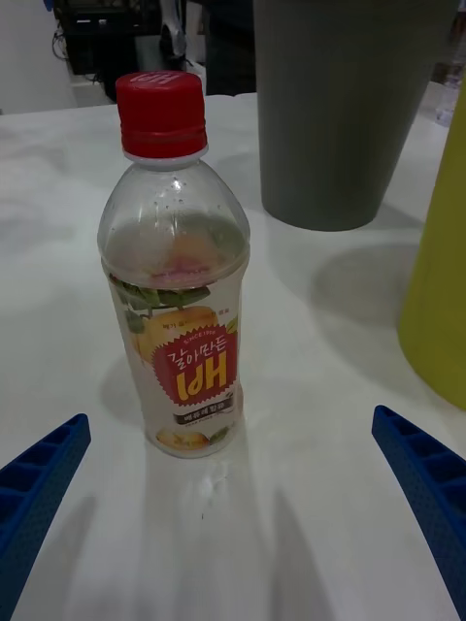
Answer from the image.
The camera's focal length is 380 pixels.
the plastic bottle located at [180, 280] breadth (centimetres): 6
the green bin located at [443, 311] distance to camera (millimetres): 256
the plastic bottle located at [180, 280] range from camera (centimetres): 15
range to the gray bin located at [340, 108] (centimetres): 36
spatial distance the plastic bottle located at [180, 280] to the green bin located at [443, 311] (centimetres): 20
